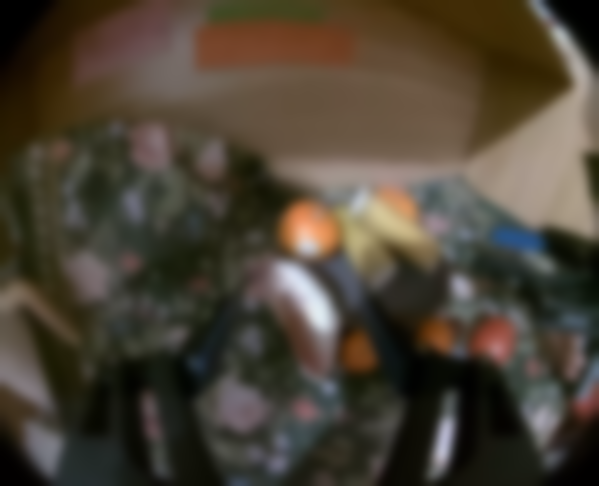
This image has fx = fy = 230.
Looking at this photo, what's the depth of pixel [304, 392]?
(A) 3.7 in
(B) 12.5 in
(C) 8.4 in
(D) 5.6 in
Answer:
(D) 5.6 in
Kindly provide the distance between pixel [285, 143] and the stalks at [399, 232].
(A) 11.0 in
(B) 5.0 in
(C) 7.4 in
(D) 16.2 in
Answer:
(C) 7.4 in
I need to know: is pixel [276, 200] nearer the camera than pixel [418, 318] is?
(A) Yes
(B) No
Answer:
(B) No
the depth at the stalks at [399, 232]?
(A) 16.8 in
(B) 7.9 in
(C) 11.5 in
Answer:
(B) 7.9 in
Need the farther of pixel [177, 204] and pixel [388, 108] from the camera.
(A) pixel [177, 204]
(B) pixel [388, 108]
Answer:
(B) pixel [388, 108]
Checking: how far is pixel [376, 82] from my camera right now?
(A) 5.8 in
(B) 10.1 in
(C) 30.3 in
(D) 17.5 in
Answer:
(B) 10.1 in
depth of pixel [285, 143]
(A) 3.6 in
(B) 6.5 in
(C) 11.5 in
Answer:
(C) 11.5 in
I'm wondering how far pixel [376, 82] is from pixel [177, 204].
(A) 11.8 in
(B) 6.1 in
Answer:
(A) 11.8 in
